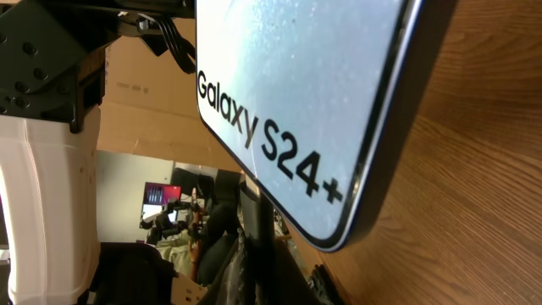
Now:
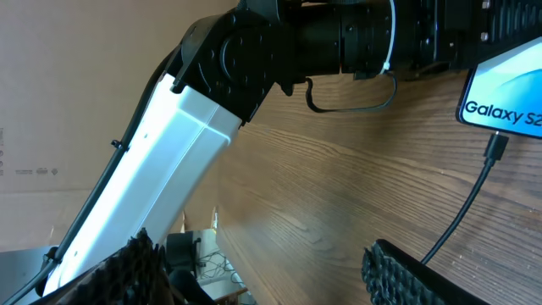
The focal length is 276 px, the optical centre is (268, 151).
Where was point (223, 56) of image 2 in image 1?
moved
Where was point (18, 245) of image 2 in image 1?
[110, 147]
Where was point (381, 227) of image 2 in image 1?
[472, 225]
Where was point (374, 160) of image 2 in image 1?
[488, 151]
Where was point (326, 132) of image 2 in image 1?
[431, 108]
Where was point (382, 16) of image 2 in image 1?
out of view
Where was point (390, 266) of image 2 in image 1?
on the gripper
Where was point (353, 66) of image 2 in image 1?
moved
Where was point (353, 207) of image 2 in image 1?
[442, 195]
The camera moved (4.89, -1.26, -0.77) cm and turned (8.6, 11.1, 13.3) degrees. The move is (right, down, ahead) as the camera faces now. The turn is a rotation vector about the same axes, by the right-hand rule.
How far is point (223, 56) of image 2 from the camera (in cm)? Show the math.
Same point in image 1: it moved, so can't triangulate
Depth by eye ≈ 17.2 cm
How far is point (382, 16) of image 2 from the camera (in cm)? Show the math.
Same point in image 1: out of view, so can't triangulate
Depth by eye ≈ 19.6 cm
